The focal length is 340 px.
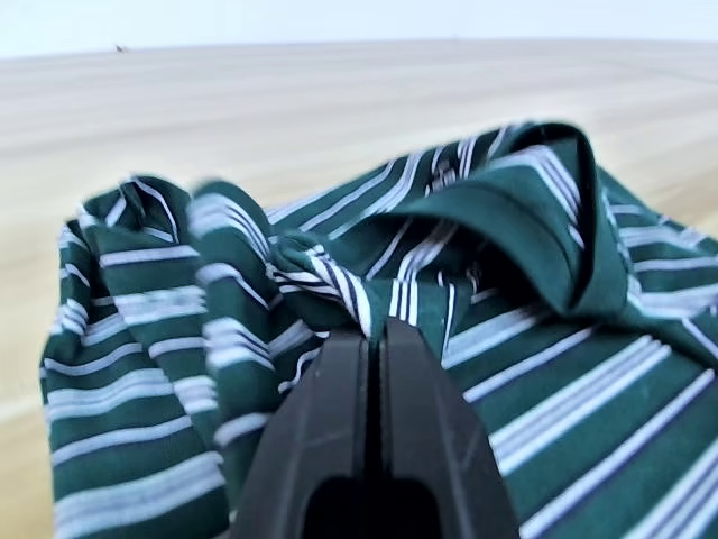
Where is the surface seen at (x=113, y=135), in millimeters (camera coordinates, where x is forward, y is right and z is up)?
(286, -213, 131)

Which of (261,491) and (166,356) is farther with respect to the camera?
(166,356)

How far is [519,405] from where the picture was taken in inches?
4.53

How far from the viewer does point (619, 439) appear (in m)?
0.11

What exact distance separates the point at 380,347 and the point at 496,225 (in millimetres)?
81

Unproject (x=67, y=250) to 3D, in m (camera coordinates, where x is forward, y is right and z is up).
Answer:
(0.140, -0.123, 0.016)

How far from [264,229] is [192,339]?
0.156 feet

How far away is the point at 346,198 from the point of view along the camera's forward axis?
200 millimetres

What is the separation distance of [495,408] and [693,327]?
0.328ft

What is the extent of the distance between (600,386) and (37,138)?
41.2 cm

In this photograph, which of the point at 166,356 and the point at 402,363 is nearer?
the point at 402,363

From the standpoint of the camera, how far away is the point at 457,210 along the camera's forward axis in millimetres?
136

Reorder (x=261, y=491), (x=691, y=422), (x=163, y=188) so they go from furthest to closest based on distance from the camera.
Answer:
(x=163, y=188), (x=691, y=422), (x=261, y=491)

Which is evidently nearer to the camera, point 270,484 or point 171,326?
point 270,484

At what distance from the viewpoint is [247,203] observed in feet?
0.43

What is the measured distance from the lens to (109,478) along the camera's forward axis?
9.4 centimetres

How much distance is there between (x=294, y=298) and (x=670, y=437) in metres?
0.13

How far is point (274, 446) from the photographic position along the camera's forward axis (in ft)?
0.20

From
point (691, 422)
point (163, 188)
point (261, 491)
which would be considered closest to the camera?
point (261, 491)

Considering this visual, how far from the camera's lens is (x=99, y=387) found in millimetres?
113

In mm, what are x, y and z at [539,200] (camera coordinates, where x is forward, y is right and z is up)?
(137, 70, 36)

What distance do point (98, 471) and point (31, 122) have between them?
0.36 m

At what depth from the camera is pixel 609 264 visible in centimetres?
13.4
